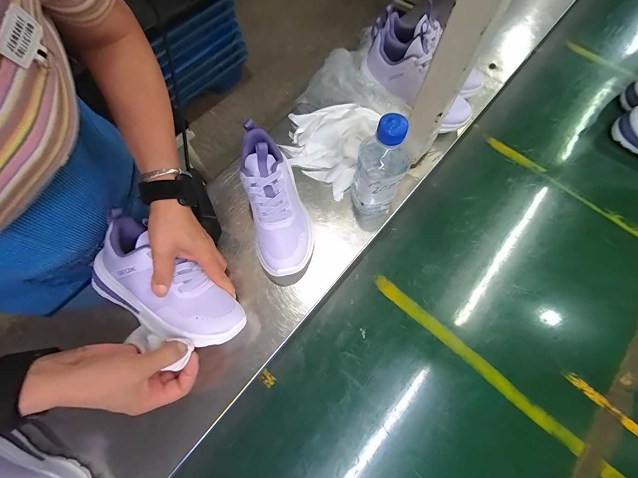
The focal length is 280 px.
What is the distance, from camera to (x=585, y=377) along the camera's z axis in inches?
14.89

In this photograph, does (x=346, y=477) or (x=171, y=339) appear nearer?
(x=171, y=339)

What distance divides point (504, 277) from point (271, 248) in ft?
1.177

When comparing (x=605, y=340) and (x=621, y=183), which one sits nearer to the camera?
(x=605, y=340)

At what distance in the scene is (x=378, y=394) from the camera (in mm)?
370

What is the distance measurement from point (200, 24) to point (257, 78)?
1.151 ft

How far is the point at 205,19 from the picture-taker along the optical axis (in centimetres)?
119.8

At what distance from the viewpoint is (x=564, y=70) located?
23.48 inches

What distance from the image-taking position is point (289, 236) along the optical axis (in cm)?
37.5

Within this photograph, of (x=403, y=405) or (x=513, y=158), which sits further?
(x=513, y=158)

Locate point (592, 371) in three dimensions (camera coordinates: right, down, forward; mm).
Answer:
(373, 181, 380)

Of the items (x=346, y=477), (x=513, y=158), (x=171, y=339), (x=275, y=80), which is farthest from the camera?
(x=275, y=80)

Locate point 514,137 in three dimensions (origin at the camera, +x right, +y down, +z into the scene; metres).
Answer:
(0.364, -0.189, 0.520)

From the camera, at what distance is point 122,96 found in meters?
0.293

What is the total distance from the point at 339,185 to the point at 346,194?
0.068 ft

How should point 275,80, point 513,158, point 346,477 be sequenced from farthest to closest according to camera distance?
point 275,80, point 513,158, point 346,477

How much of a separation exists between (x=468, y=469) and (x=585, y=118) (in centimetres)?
63.3

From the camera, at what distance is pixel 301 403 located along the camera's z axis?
36.8 centimetres

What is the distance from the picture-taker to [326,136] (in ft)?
1.495

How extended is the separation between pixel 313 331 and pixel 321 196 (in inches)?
8.22

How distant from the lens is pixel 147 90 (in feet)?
0.988

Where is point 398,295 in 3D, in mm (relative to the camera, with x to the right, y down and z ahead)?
(120, 85, 421)

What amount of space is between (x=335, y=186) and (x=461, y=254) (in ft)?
0.748
